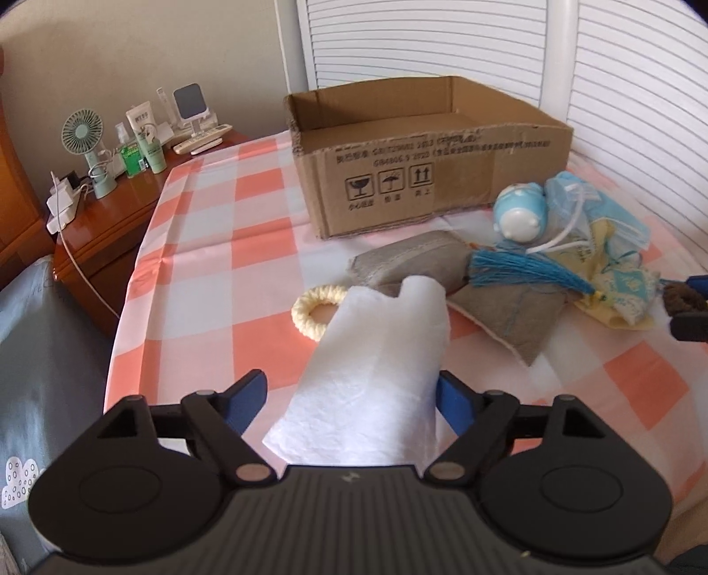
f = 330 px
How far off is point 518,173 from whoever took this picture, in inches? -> Roughly 9.8 in from the viewpoint.
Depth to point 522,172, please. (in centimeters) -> The depth is 25.0 cm.
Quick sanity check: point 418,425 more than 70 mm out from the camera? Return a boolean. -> True
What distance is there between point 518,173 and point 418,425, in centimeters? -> It's about 24.0 cm.
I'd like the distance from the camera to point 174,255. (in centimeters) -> Close to 26.7 cm.
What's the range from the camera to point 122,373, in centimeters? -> Roughly 19.4 cm.
